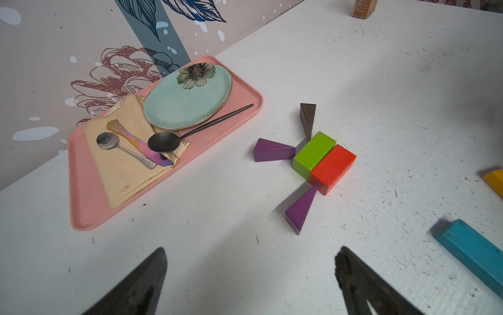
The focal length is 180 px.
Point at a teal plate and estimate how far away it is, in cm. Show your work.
Pixel: (185, 104)
Endpoints: (146, 118), (230, 75)
Span in pixels = √((230 − 146)² + (118 − 75)²) = 94 px
Real span ≈ 19.6 cm
Depth = focal length × real span ÷ span in pixels = 180 × 19.6 ÷ 94 = 37.5 cm
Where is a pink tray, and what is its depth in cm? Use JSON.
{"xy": [81, 191], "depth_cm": 31.9}
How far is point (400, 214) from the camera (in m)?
0.216
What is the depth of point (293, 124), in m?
0.319
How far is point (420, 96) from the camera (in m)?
0.303
